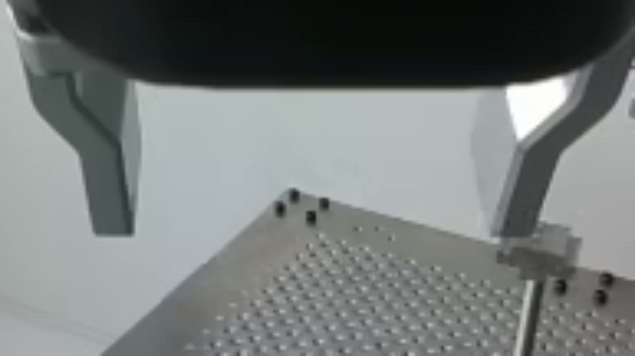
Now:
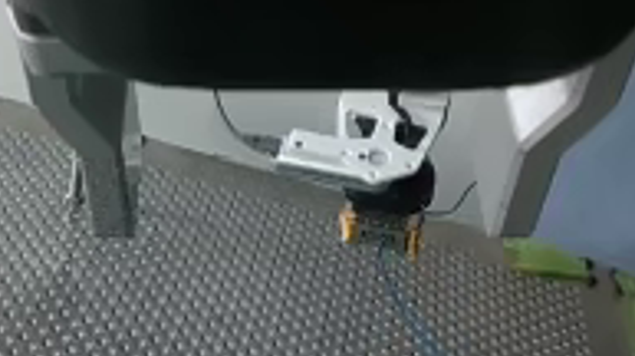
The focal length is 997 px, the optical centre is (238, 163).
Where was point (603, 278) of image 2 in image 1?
out of view
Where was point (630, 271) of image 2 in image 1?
out of view
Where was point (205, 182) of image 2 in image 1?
out of view
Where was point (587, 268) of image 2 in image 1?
out of view
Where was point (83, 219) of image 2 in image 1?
out of view
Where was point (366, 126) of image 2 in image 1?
out of view
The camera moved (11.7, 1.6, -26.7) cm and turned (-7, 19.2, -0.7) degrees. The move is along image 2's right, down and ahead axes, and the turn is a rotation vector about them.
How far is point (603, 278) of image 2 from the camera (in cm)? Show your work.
Same point in image 1: out of view, so can't triangulate
Depth by eye ≈ 106.0 cm
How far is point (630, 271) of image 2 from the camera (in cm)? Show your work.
Same point in image 1: out of view, so can't triangulate
Depth by eye ≈ 111.0 cm
